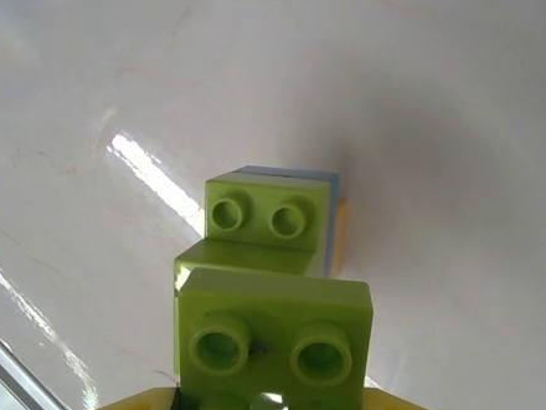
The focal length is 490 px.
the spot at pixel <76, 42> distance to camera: 22 centimeters
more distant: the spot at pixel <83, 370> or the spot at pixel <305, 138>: the spot at pixel <83, 370>
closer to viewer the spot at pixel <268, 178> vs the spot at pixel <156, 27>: the spot at pixel <268, 178>
